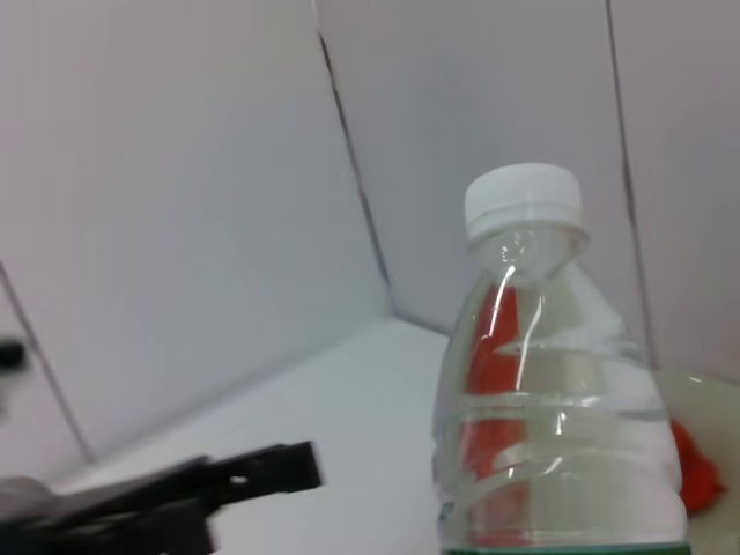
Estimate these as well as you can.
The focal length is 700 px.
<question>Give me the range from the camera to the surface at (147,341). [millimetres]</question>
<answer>762 mm.</answer>
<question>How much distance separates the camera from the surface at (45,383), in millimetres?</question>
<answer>719 mm.</answer>
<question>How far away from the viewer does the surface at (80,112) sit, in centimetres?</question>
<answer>68.2 cm.</answer>
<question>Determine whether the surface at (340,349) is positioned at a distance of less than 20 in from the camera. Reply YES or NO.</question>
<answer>NO.</answer>
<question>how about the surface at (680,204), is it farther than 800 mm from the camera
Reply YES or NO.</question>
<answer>NO.</answer>
